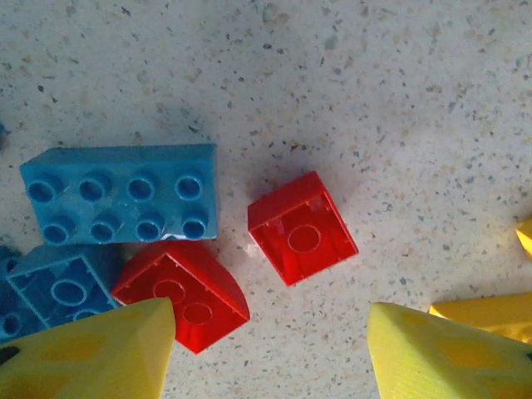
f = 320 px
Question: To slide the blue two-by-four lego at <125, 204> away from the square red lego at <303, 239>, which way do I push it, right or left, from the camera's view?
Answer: Left.

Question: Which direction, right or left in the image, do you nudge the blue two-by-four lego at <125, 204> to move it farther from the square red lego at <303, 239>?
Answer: Left.

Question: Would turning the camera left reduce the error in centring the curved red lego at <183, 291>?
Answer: Yes.

